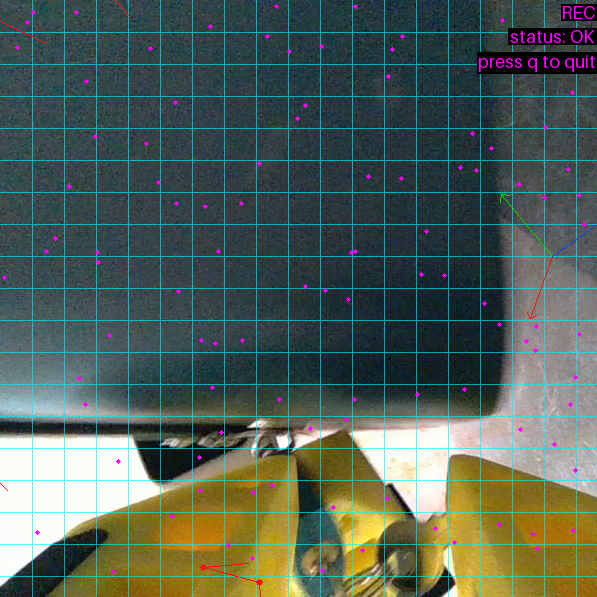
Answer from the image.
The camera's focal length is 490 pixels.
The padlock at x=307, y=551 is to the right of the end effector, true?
no

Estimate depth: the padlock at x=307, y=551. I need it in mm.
102 millimetres

